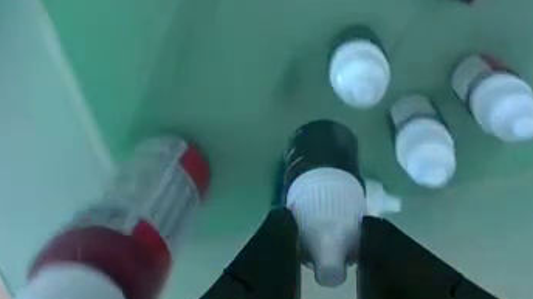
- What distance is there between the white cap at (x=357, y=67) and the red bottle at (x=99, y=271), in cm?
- 8.6 centimetres
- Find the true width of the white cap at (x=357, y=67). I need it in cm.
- 1.7 centimetres
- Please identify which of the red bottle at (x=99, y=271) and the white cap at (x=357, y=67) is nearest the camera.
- the red bottle
